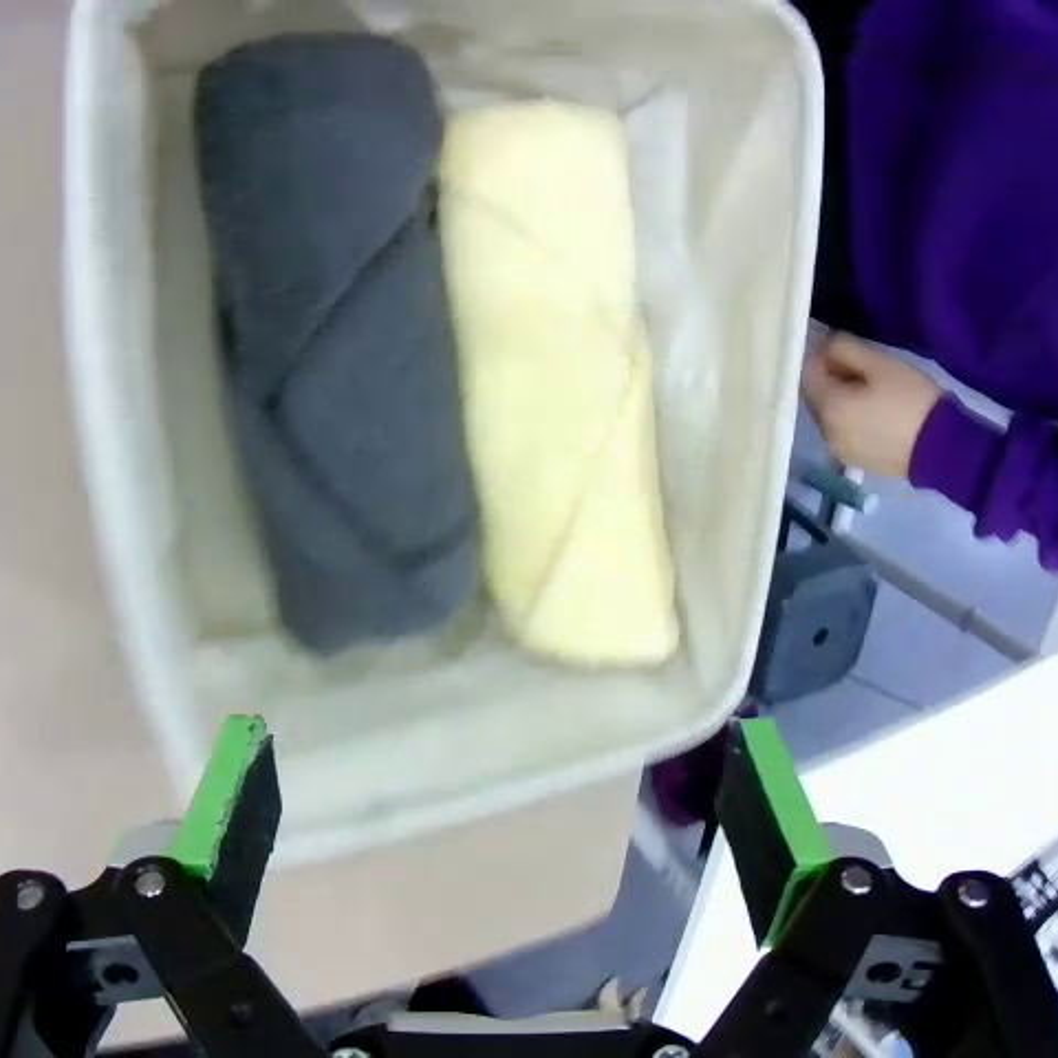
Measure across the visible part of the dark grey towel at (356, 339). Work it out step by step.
Real size ≈ 7.6 cm
Edges: (225, 351), (451, 331)
Size in pixels = sqrt((451 - 225)^2 + (351 - 331)^2) = 227 px
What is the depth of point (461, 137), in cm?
24.9
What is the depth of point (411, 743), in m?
0.30
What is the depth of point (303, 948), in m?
0.45
